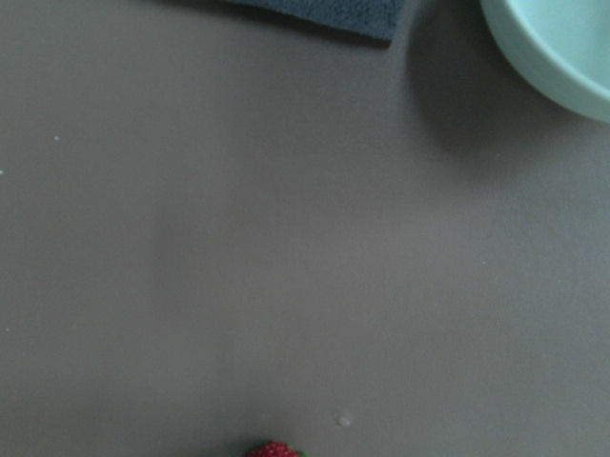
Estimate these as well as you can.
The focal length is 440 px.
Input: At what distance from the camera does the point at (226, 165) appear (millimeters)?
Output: 199 mm, roughly.
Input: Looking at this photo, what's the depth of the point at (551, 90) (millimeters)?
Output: It's 148 mm away.
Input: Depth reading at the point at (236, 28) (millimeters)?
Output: About 200 mm from the camera.
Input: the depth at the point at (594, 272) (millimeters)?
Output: The point at (594, 272) sits about 187 mm away.
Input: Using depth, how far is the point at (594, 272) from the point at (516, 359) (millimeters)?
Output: About 50 mm apart.
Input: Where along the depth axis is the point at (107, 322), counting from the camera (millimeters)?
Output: I'd say 200 mm.
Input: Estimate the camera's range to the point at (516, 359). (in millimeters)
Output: Estimated at 188 mm.
